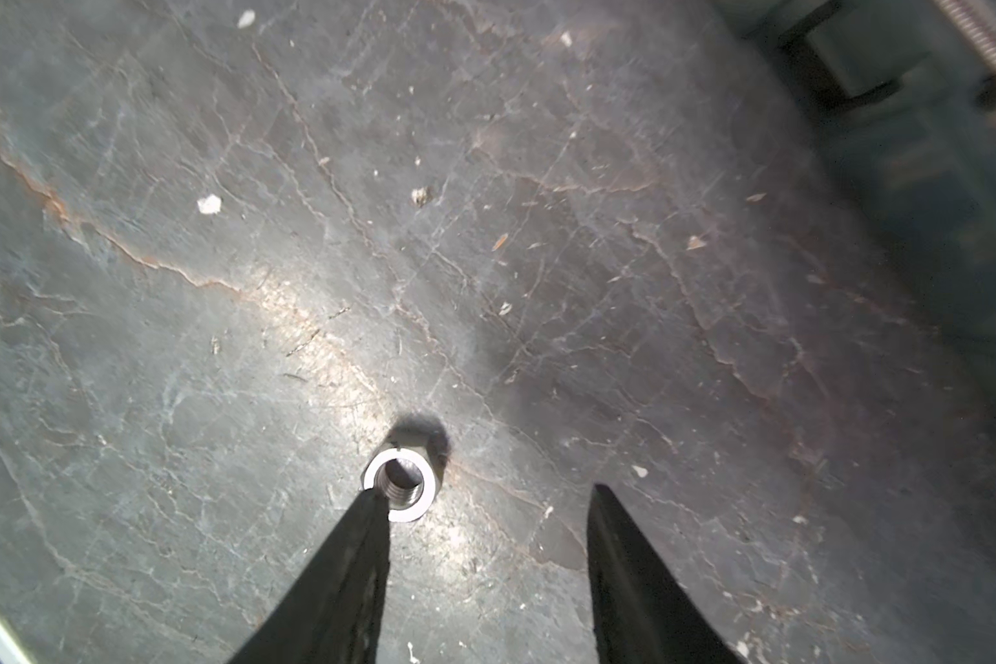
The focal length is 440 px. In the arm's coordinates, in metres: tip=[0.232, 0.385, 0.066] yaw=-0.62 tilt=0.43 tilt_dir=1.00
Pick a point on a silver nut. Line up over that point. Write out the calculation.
Silver nut: pixel (404, 483)
Spot straight below the gripper: (486, 419)
Offset right in the image ~ -0.028 m
Offset up in the image ~ -0.020 m
Image right, in the arm's axes = (cos(yaw), sin(yaw)) = (cos(-0.62), sin(-0.62)) = (0.814, -0.581)
Image up, in the arm's axes = (-sin(yaw), cos(yaw)) = (0.581, 0.814)
Move = offset right * image right + offset up * image up = -0.028 * (0.814, -0.581) + (-0.020) * (0.581, 0.814) = (-0.034, 0.000) m
Target = tip + move = (0.232, 0.385) + (-0.034, 0.000) = (0.198, 0.385) m
Length of the move = sqrt((-0.034)**2 + 0.000**2) = 0.034 m
Already lined up (within 0.02 m)? 0.034 >= 0.02, so no
